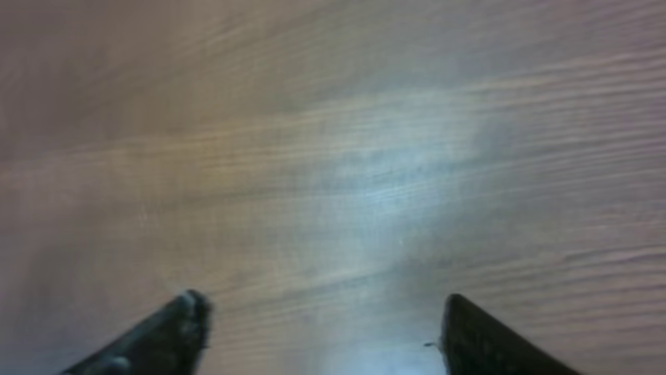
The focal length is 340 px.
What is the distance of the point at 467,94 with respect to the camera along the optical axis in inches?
12.39

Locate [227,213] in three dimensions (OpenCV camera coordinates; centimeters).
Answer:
(-11.0, 2.9, 36.2)

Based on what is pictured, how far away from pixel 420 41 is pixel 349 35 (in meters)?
0.07

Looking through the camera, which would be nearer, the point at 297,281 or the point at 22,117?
the point at 297,281

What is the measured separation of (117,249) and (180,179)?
0.12m

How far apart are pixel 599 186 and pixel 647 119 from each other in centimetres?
6.7

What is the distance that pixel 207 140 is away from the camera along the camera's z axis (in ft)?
1.23

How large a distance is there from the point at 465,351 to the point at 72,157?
0.49 metres

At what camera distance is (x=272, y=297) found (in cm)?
34.3

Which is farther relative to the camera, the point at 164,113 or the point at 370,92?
the point at 164,113

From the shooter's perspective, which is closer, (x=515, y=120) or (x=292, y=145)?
(x=515, y=120)

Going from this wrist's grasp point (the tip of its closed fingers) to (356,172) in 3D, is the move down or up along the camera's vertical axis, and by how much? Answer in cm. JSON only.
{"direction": "up", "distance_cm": 4.8}

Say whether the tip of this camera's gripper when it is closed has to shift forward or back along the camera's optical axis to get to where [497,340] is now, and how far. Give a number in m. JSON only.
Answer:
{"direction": "back", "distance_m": 0.027}

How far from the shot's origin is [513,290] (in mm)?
293

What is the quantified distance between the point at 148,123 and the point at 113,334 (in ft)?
0.81

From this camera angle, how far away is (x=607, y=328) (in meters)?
0.27

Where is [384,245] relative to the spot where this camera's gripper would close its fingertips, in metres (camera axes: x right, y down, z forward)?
(0.052, 0.022, 0.227)

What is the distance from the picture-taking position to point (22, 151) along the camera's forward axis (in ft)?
1.44

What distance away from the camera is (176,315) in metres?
0.08

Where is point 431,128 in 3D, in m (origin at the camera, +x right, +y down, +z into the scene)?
(0.096, -0.054, 0.320)

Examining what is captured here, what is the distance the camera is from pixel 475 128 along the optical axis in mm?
311

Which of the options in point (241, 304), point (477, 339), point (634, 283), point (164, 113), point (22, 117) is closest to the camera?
point (477, 339)

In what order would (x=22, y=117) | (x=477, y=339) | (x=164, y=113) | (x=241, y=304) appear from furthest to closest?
(x=22, y=117) → (x=164, y=113) → (x=241, y=304) → (x=477, y=339)

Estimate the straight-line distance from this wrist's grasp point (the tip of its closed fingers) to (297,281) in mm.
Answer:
253

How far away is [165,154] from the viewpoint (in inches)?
15.20

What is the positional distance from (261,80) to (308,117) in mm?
69

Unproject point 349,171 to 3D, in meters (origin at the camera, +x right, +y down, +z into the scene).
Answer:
(0.019, -0.015, 0.335)
